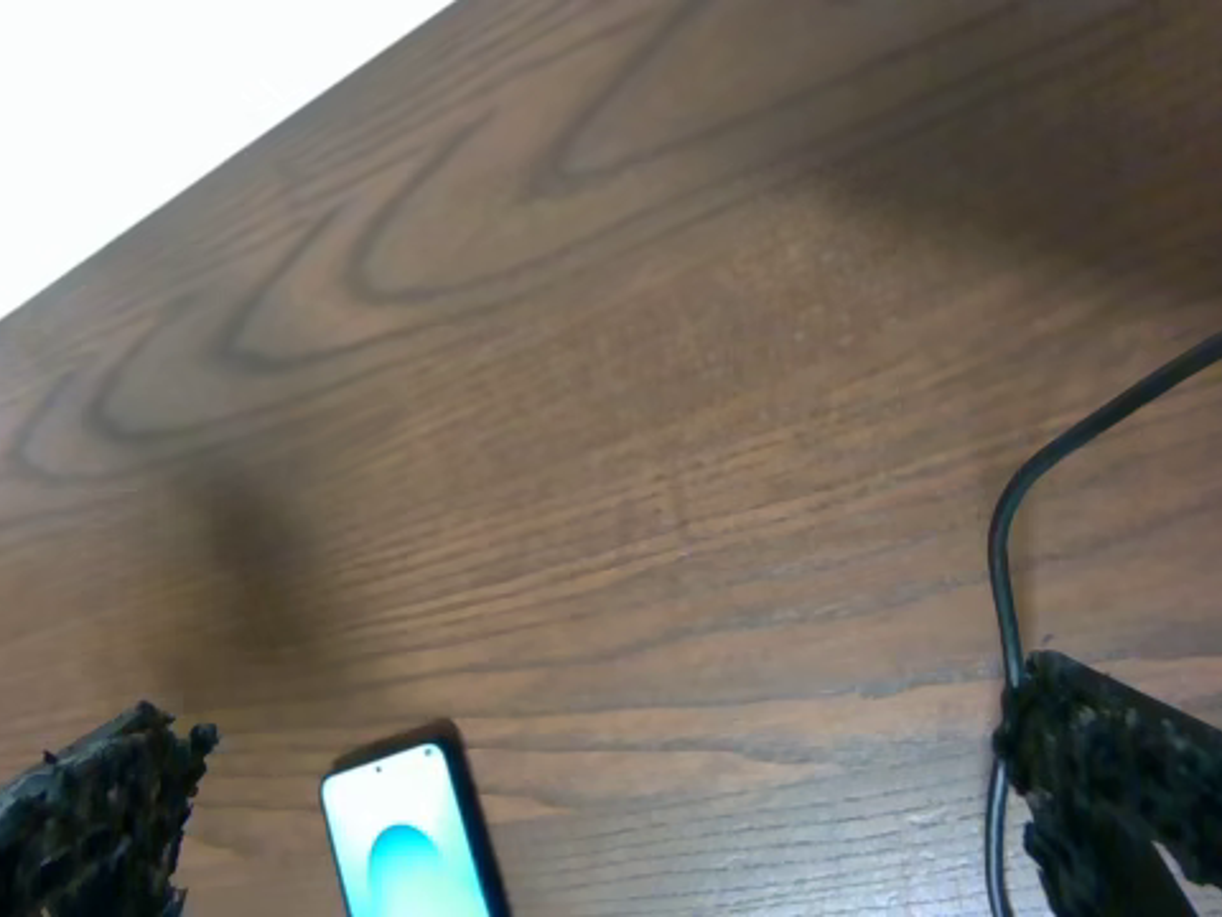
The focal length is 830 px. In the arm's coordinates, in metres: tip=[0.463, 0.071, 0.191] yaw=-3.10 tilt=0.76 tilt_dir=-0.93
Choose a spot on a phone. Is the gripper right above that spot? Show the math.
Phone: pixel (413, 857)
Spot straight below the gripper: (857, 661)
Error right in the image ~ -0.175 m
Error up in the image ~ -0.083 m
Image right, in the arm's axes = (cos(yaw), sin(yaw)) = (cos(-3.10), sin(-3.10)) = (-0.999, -0.042)
Image up, in the arm's axes = (-sin(yaw), cos(yaw)) = (0.042, -0.999)
Move = error right * image right + error up * image up = -0.175 * (-0.999, -0.042) + (-0.083) * (0.042, -0.999) = (0.171, 0.090) m
Goal = tip + move = (0.463, 0.071) + (0.171, 0.090) = (0.634, 0.161) m
Length of the move = sqrt(0.171**2 + 0.090**2) = 0.193 m
Lined up (within 0.02 m)? 0.193 >= 0.02, so no
